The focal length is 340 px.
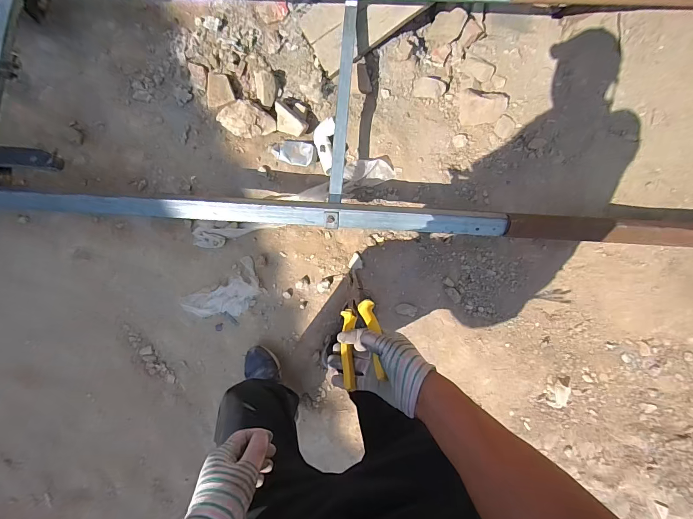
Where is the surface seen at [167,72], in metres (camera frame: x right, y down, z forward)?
(-0.642, -0.671, 1.206)

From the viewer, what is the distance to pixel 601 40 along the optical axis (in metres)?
1.17

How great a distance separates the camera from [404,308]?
117.7 cm

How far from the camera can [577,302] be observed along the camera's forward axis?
111.5 cm

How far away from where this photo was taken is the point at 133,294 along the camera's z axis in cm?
122.0

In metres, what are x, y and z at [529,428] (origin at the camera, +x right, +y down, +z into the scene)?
(0.636, 0.590, 1.174)

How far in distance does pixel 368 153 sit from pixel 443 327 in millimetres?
665

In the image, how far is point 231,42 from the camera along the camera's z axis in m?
1.18

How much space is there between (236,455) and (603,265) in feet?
3.85

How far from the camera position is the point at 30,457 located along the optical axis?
3.930ft

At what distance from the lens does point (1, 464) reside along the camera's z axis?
3.886 ft

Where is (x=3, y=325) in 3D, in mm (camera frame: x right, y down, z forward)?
(-1217, 236, 1197)

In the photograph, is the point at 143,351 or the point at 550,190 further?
the point at 143,351

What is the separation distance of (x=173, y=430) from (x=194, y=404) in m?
0.11

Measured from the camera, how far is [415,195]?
1163mm

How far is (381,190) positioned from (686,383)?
1195 mm

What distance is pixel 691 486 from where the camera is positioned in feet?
3.86

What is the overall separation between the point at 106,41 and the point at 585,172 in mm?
1707

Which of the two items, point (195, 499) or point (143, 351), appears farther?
point (143, 351)

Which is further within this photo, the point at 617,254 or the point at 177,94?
the point at 177,94

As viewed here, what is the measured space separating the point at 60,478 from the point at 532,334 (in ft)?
5.71
